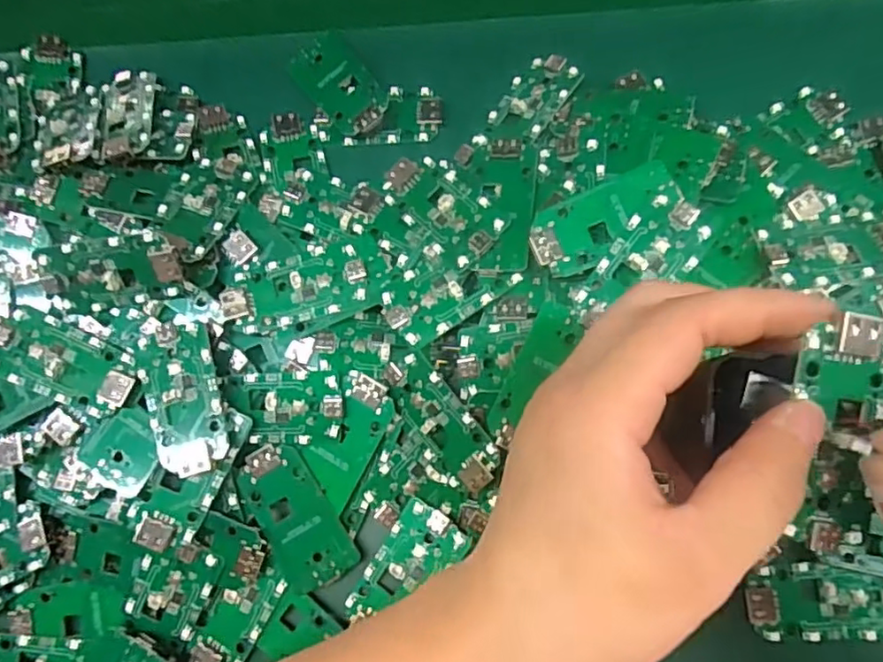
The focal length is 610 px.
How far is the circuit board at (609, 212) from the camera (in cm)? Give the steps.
Opposite edges: (534, 257), (685, 198)
Physical span ≈ 6.6 cm
Span in the image = sqrt((685 - 534)^2 + (257 - 198)^2) = 162 px
Depth = focal length * physical span / span in the image = 610 * 6.6 / 162 = 24.9 cm
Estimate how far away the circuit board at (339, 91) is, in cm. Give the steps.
Opposite edges: (307, 45), (375, 129)
Physical span ≈ 5.4 cm
Span in the image = sqrt((375 - 307)^2 + (129 - 45)^2) = 108 px
Depth = focal length * physical span / span in the image = 610 * 5.4 / 108 = 30.5 cm
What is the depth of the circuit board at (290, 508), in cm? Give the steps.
Opposite edges: (256, 449), (332, 582)
Physical span ≈ 6.6 cm
Span in the image = sqrt((332 - 256)^2 + (582 - 449)^2) = 153 px
Depth = focal length * physical span / span in the image = 610 * 6.6 / 153 = 26.3 cm
